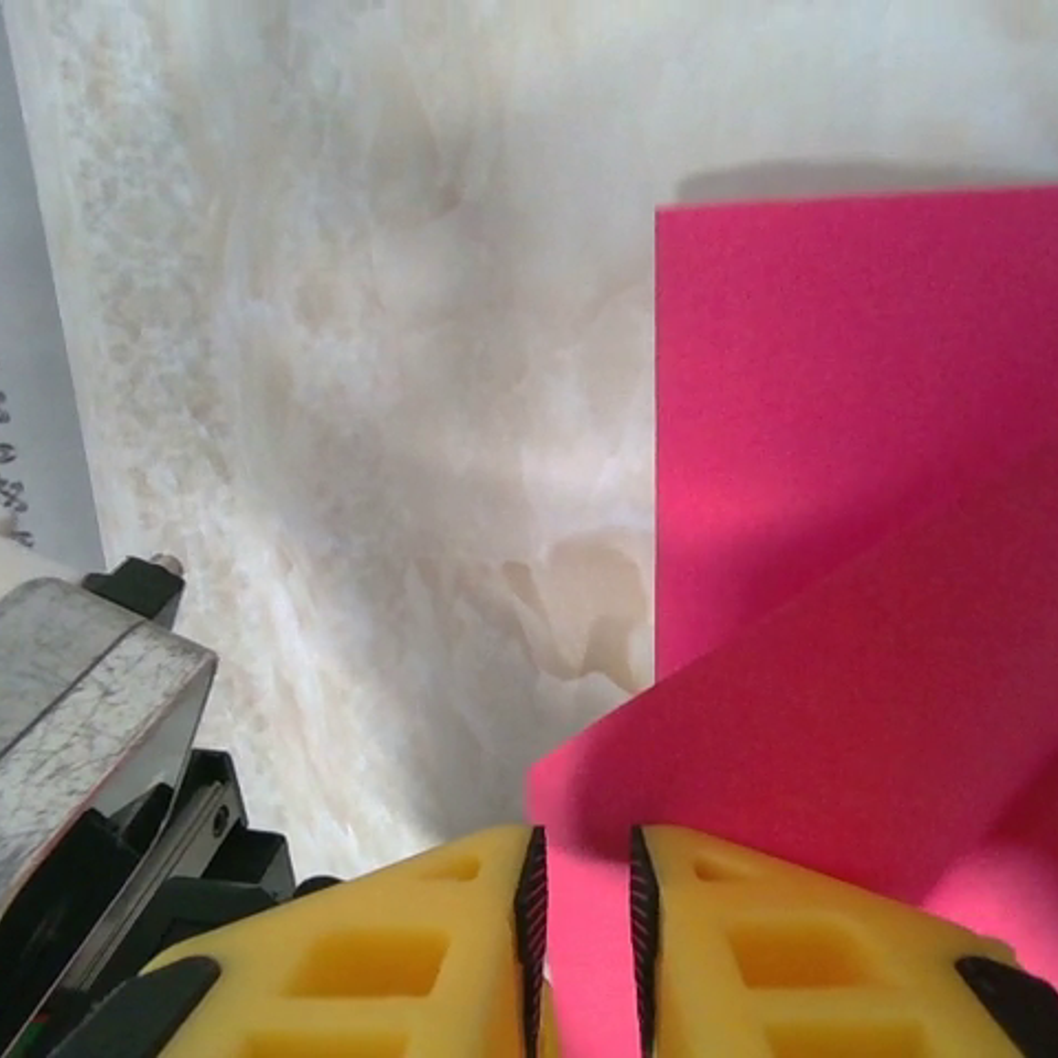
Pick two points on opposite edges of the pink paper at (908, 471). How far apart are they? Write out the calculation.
Real size ≈ 6.7 cm
Edges: (893, 200), (932, 886)
Size in the image = √((932 − 893)² + (886 − 200)²) = 687 px
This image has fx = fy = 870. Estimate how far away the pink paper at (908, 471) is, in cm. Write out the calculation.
Depth = focal length × real size / size in the image = 870 × 6.7 / 687 = 8.5 cm
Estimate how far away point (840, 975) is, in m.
0.070
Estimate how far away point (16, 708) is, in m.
0.087
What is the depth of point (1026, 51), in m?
0.076
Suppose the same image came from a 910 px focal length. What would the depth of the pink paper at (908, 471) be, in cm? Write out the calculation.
Depth = focal length × real size / size in the image = 910 × 6.7 / 687 = 8.9 cm
